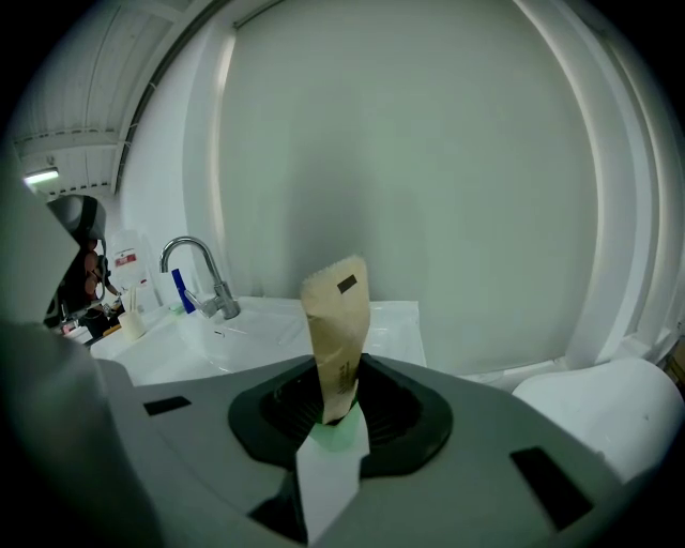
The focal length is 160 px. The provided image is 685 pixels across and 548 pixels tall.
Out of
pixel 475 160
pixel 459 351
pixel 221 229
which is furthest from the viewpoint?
pixel 221 229

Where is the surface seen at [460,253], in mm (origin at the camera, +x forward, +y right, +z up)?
(377, 313, 58)

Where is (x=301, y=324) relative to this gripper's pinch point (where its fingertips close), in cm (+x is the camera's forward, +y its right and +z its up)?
(27.4, -9.8, -7.1)

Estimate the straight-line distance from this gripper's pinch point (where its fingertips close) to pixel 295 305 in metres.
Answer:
0.355

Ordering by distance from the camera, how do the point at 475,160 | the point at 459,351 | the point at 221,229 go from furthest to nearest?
1. the point at 221,229
2. the point at 459,351
3. the point at 475,160

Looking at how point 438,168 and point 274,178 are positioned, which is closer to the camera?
point 438,168

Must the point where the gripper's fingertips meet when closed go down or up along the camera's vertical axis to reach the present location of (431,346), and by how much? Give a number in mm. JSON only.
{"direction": "down", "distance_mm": 187}

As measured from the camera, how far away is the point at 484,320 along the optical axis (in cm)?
40.1

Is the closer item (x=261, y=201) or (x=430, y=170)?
(x=430, y=170)

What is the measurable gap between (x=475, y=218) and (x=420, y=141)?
0.804 ft

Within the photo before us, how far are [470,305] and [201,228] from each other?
39.35 inches

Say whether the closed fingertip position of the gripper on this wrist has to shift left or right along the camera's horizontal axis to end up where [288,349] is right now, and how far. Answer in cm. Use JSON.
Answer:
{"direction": "left", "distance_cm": 11.5}

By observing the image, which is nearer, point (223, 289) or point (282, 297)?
point (223, 289)

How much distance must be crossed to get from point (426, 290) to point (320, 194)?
0.413m

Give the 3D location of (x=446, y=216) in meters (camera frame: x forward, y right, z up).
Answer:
(0.362, 0.264, 0.149)

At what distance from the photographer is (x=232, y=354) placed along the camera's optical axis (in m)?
0.328

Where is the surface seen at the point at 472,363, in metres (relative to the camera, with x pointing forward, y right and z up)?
(0.451, 0.466, -0.323)

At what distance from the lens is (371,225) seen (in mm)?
425

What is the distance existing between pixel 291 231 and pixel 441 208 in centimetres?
44.2

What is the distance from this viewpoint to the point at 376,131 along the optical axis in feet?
1.124

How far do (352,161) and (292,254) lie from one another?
0.338 meters

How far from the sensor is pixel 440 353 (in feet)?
1.560

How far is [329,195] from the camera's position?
43.3 cm

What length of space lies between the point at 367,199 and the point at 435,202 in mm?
176

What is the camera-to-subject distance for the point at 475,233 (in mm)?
350

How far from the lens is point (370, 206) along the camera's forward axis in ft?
1.344

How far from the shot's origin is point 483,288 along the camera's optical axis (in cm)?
38.1
